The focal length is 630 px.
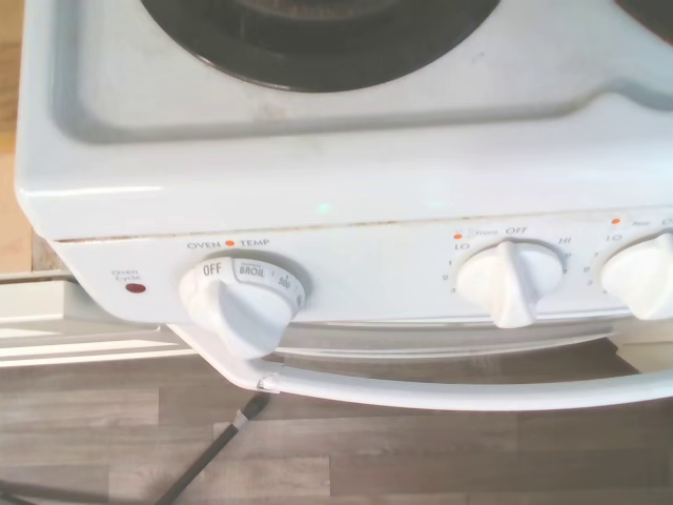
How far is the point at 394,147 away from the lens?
262 mm

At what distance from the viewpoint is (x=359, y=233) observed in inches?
11.30

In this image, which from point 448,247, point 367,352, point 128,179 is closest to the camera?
point 128,179

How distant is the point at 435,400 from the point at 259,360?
0.113m

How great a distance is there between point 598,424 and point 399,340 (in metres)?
0.930

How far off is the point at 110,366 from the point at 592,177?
1.141 meters

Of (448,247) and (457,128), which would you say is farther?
(448,247)

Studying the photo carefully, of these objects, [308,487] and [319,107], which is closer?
[319,107]

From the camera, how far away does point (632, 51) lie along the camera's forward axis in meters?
0.276

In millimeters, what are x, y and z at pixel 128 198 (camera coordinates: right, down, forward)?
(-90, -24, 263)

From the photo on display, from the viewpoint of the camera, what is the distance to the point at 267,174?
261mm

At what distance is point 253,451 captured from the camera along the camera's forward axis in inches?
46.20

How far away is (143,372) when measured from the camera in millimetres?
1225

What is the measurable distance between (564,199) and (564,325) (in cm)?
14.4

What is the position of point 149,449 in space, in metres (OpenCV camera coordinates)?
(-0.370, 0.366, 1.201)

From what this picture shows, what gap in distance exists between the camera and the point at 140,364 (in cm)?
122.8

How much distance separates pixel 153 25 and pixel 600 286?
253 millimetres

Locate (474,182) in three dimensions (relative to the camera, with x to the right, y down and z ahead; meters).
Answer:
(0.054, -0.031, 0.265)

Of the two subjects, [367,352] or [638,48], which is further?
[367,352]

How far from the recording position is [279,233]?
0.934ft

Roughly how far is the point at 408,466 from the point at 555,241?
3.121 ft

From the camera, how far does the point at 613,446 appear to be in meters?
1.162

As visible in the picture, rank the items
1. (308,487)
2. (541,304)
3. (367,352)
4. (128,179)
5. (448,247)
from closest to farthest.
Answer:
1. (128,179)
2. (448,247)
3. (541,304)
4. (367,352)
5. (308,487)
